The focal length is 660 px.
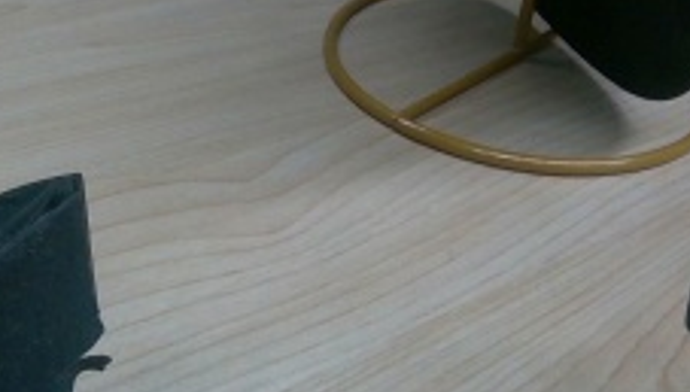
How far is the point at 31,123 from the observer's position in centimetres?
22.6

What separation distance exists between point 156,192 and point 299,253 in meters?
0.051

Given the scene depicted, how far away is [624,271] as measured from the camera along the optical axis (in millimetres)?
186

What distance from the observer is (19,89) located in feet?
0.796

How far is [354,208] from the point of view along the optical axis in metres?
0.202

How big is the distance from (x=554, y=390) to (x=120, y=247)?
11.9cm

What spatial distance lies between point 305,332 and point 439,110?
0.372 feet

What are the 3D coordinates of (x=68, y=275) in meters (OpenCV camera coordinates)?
(-0.035, 0.010, 0.084)

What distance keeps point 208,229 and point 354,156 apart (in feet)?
0.187

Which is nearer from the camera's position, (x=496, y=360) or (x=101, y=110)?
(x=496, y=360)

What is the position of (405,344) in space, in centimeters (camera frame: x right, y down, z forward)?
(1.5, 3.7, 16.3)

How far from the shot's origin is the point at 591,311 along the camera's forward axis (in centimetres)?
17.5

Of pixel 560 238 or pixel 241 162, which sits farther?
pixel 241 162

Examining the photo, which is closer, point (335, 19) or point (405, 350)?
point (405, 350)

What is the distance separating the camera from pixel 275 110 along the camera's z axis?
0.788ft

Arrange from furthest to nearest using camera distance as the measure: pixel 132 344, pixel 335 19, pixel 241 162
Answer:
pixel 335 19 → pixel 241 162 → pixel 132 344

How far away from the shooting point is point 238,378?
15.3 cm

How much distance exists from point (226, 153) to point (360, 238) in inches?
2.30

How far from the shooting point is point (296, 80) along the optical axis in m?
0.257

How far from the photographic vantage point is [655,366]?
16.2cm

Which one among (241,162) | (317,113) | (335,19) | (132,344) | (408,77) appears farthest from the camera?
(335,19)

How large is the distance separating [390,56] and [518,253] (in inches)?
4.68

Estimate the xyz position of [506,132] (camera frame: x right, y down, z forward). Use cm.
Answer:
(5.7, -2.3, 23.7)
